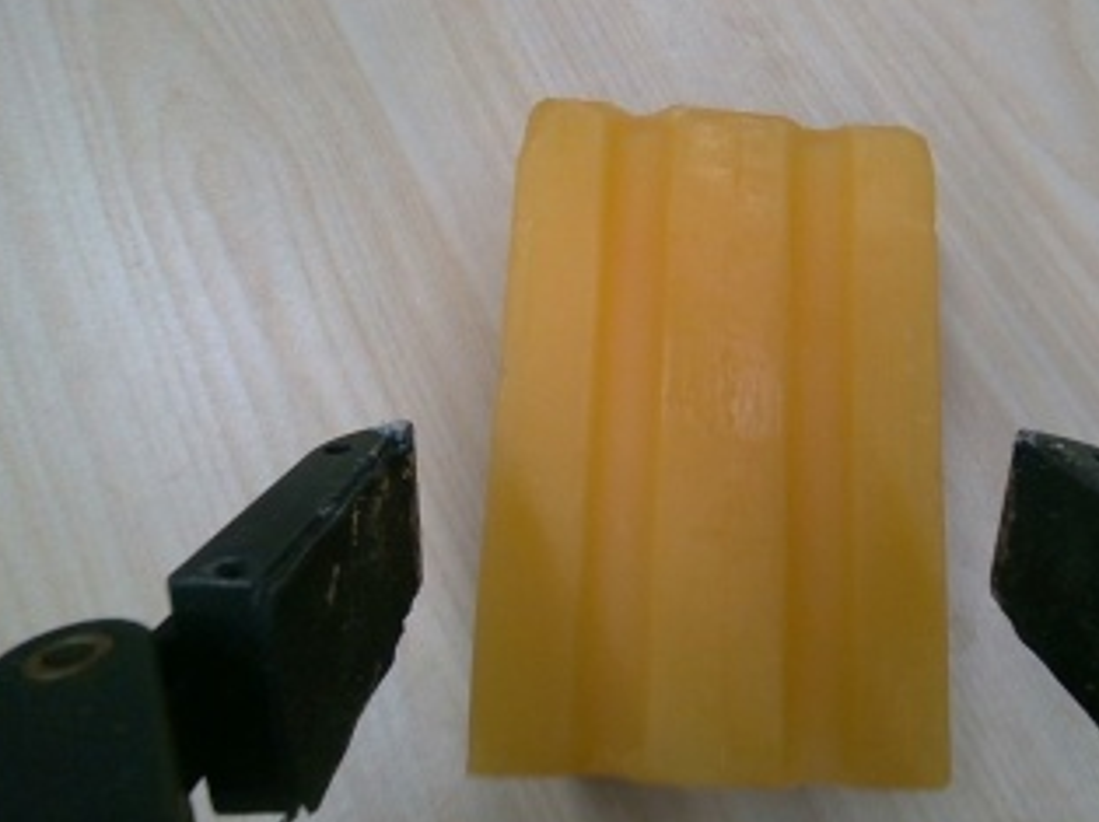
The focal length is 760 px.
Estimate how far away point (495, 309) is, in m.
0.153
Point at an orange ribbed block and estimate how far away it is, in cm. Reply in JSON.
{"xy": [712, 631], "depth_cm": 11.4}
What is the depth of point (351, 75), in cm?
16.0
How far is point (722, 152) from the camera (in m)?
0.127
